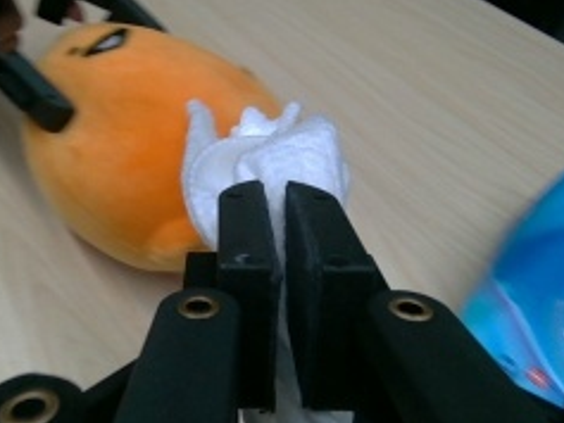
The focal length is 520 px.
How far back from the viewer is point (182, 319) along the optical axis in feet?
0.216

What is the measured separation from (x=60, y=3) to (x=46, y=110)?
98mm

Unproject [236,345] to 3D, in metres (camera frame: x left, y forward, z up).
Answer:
(0.006, 0.063, -0.016)

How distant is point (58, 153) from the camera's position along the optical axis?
224mm

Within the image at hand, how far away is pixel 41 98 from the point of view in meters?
0.215

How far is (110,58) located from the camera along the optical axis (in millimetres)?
224

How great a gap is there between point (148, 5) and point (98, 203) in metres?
0.302

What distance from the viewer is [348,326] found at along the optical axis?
76 mm

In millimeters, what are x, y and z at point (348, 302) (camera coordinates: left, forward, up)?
(-9, 75, -13)

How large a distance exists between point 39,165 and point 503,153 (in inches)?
12.84

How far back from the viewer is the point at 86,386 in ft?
0.764

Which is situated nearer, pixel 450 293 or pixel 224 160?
pixel 224 160

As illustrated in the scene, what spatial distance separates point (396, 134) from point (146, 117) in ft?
0.749

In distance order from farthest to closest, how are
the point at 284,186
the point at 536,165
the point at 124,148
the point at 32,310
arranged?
the point at 536,165 → the point at 32,310 → the point at 124,148 → the point at 284,186

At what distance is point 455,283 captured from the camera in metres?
0.315

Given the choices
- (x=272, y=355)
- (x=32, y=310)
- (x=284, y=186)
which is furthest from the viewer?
(x=32, y=310)

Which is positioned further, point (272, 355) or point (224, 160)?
point (224, 160)

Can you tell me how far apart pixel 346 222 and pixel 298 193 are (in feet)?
0.042

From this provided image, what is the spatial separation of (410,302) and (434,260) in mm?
262

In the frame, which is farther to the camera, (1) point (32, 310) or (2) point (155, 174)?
(1) point (32, 310)

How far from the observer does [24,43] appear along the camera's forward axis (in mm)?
388

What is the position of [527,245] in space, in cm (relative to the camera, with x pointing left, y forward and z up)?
(-11.7, 26.5, -1.6)

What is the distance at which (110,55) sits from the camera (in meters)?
0.224
